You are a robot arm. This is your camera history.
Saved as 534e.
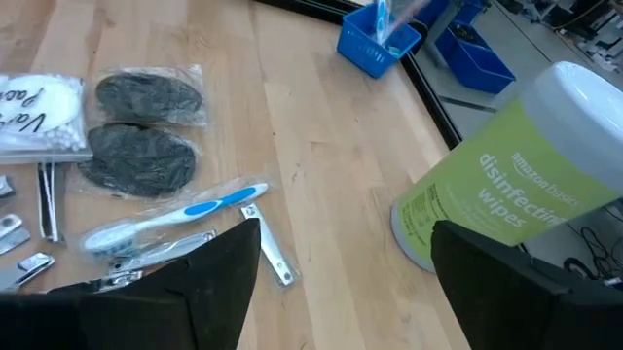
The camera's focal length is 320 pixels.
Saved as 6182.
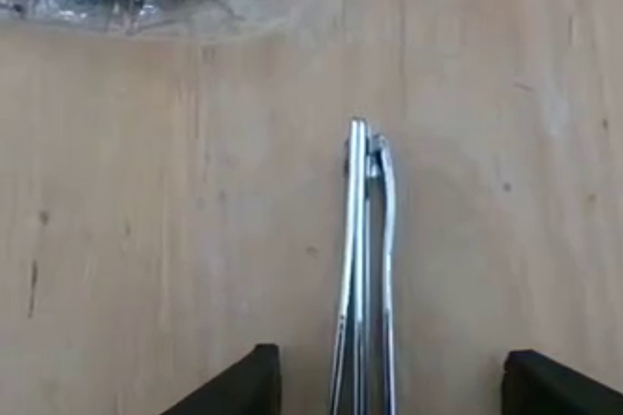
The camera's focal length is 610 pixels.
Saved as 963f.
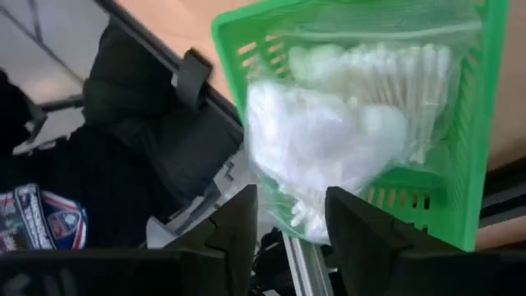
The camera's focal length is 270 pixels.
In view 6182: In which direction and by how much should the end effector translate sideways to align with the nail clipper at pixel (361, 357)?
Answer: left: 0.2 inches
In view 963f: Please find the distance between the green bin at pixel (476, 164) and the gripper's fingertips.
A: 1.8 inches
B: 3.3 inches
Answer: B
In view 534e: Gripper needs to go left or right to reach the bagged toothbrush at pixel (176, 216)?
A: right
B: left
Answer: B
